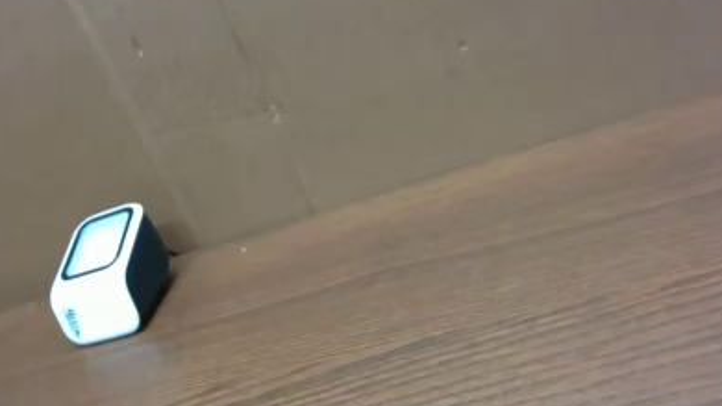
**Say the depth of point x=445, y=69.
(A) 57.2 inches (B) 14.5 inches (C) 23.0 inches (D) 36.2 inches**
(C)

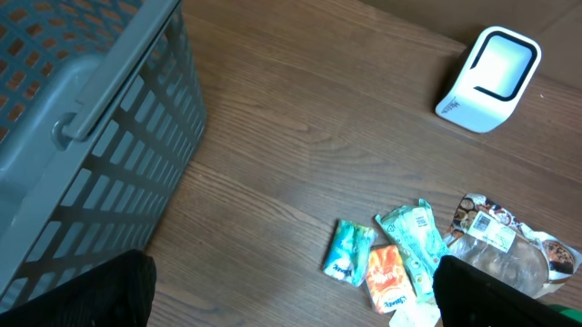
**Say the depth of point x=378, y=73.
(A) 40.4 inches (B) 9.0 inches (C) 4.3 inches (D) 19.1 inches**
(D)

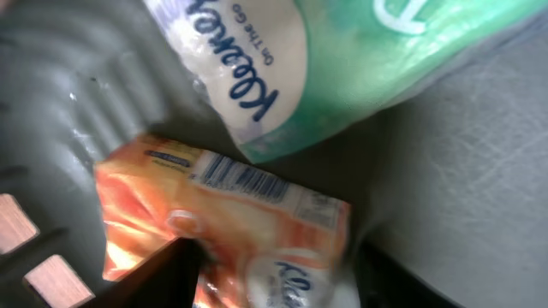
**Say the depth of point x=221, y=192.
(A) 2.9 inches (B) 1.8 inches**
(A)

